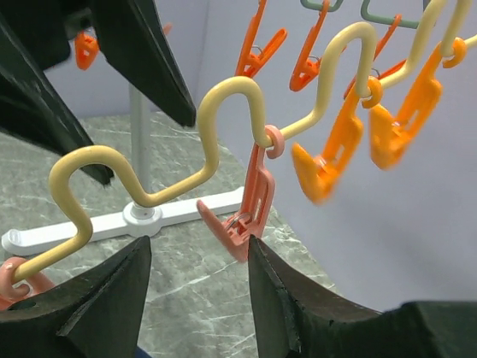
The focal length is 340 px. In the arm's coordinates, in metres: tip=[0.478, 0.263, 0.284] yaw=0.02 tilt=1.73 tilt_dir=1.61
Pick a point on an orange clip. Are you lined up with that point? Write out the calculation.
Orange clip: at (392, 132)
Where the gripper would land if lowered vertically: (198, 245)
Gap right in the picture ~ 0.091 m
Gap up in the picture ~ 0.048 m
Picture right, in the arm's axes = (cos(yaw), sin(yaw)) = (cos(0.02), sin(0.02)) = (1.000, 0.020)
Picture up, in the arm's axes = (-sin(yaw), cos(yaw)) = (-0.020, 1.000)
Move = gap right * picture right + gap up * picture up = 0.091 * (1.000, 0.020) + 0.048 * (-0.020, 1.000) = (0.090, 0.050) m
Goal = tip + move = (0.478, 0.263) + (0.090, 0.050) = (0.568, 0.313) m
Length of the move = sqrt(0.090**2 + 0.050**2) = 0.103 m
Lined up (within 0.02 m)? 0.103 >= 0.02, so no
